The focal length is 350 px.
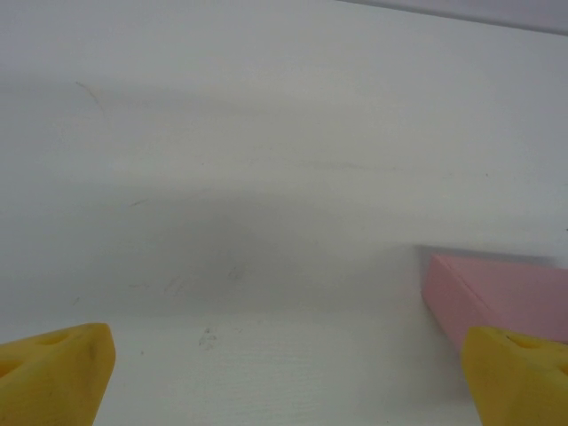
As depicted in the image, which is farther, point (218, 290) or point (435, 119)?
point (435, 119)

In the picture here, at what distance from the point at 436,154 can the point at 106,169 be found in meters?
0.325

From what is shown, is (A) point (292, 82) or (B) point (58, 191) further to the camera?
(A) point (292, 82)

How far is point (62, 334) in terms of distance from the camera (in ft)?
0.277

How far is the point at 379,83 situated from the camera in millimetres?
405

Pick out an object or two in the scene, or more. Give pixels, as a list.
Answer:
- pink box (501, 294)

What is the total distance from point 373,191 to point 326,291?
0.112 meters

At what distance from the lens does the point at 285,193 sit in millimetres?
316

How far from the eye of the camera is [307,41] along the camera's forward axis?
41.6 centimetres

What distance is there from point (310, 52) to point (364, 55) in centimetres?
6.9

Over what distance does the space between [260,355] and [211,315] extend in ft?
0.151

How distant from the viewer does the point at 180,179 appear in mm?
303

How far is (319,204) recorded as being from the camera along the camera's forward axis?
317 mm

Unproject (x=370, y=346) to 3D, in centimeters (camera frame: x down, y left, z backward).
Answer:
(10.3, -6.9, -26.8)

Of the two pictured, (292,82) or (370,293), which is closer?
(370,293)

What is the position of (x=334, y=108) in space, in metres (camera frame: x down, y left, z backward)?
(-0.112, -0.057, -0.374)

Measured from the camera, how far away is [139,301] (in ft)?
0.830

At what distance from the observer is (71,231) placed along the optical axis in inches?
10.51
